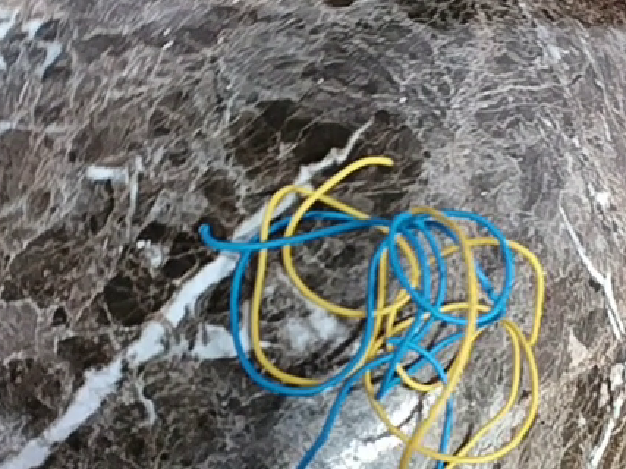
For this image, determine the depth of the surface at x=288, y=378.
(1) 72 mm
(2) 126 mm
(2) 126 mm

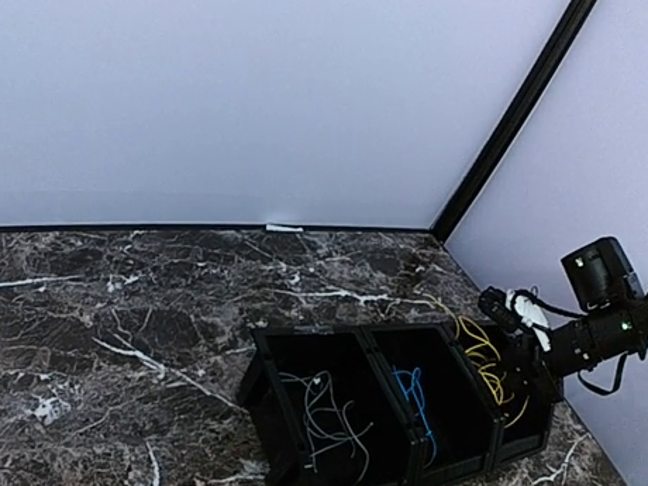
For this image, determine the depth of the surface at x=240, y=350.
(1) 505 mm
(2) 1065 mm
(1) 505 mm

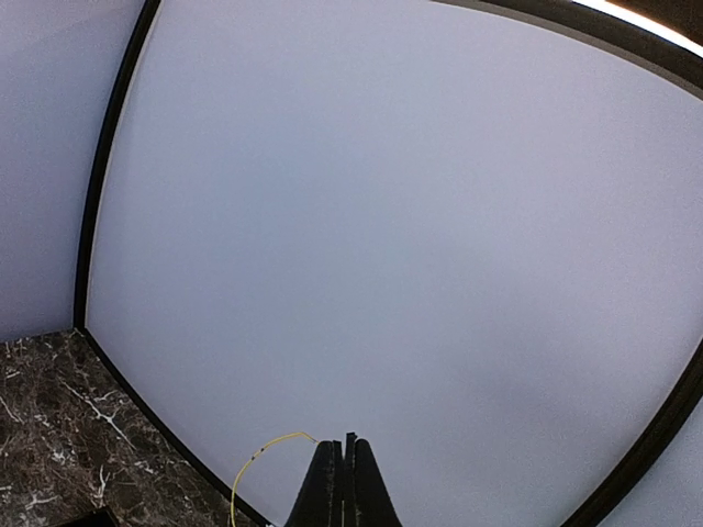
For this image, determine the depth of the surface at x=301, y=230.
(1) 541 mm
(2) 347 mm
(1) 541 mm

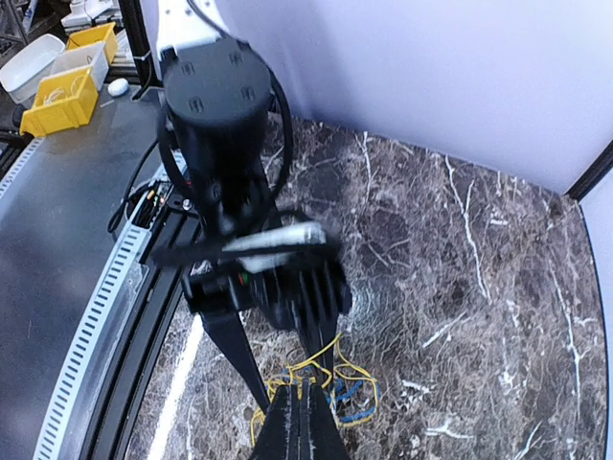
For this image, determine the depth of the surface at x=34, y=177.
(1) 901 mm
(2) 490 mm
(2) 490 mm

